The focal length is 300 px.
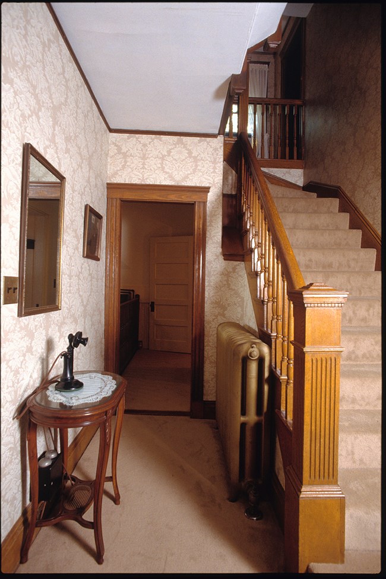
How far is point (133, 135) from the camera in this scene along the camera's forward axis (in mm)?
3150

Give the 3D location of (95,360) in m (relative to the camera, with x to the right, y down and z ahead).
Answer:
(-0.91, 0.66, 2.81)

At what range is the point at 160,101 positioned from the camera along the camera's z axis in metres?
2.60

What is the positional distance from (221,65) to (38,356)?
2.27 m

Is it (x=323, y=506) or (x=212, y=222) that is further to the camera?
(x=212, y=222)

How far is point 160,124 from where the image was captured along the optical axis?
9.82 feet

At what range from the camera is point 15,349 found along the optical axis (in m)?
1.42

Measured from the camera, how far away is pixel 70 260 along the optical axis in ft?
7.01

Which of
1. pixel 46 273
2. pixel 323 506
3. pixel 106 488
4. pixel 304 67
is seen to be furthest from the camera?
pixel 304 67

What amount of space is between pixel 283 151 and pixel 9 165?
446 centimetres

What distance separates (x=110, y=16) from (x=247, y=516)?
3004mm

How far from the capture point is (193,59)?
2.09 meters

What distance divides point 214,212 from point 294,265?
168 centimetres

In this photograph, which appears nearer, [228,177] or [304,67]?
[228,177]

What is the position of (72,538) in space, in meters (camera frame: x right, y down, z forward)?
(-0.64, 1.32, 1.60)

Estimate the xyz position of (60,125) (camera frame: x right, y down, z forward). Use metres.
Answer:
(-0.82, -1.02, 1.88)

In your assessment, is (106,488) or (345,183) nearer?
(106,488)

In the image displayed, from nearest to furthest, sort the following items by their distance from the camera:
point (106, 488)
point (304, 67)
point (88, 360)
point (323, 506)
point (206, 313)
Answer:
point (323, 506), point (106, 488), point (88, 360), point (206, 313), point (304, 67)

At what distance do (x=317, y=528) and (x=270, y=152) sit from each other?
14.7 ft

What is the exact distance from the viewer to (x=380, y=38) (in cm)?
280

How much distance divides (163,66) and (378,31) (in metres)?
2.23

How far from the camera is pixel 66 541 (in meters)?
1.58

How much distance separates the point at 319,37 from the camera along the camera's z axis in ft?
13.7
